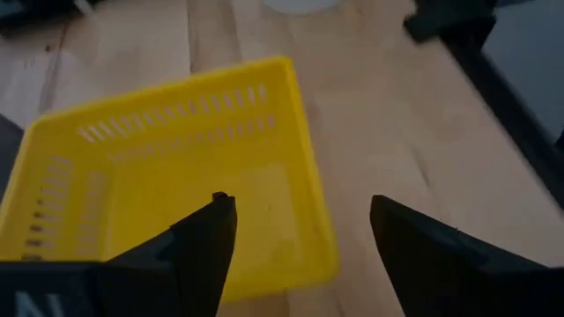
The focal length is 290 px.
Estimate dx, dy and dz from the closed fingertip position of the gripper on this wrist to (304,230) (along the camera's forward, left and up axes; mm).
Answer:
(60, -2, -22)

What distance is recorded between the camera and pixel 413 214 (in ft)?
0.284

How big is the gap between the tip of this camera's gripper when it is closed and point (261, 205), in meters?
0.077

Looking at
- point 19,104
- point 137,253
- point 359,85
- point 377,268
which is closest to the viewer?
point 137,253

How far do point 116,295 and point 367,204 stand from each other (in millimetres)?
150

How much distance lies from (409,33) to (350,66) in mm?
59

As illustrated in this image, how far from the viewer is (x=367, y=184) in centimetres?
17.6

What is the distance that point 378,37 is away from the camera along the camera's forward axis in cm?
23.3

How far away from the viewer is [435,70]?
0.209 meters

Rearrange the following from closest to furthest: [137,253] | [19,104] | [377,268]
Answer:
[137,253]
[377,268]
[19,104]

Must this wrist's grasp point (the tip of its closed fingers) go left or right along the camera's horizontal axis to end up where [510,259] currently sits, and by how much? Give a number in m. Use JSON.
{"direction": "right", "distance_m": 0.039}

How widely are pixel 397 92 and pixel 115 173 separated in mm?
217

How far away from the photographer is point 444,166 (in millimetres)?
173

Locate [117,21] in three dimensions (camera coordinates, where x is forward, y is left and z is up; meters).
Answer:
(0.310, 0.183, 0.153)

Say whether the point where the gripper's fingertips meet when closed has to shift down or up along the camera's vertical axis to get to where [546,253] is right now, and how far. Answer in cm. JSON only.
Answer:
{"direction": "down", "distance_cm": 2.8}

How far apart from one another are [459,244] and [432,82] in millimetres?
170

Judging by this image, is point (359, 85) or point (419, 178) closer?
point (419, 178)

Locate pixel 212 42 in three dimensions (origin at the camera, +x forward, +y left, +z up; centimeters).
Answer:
(26.3, 6.6, 11.0)

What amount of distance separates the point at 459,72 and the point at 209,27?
0.727 ft

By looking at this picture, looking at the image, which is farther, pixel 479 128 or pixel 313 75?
pixel 313 75

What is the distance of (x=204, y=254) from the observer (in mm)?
73

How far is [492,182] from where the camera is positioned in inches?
6.47

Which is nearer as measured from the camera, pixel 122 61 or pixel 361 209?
pixel 361 209

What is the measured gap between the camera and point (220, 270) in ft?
0.283

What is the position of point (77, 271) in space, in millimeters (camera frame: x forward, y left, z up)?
(34, 25, -14)

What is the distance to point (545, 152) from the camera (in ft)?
0.552

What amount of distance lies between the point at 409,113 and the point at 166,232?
176 millimetres
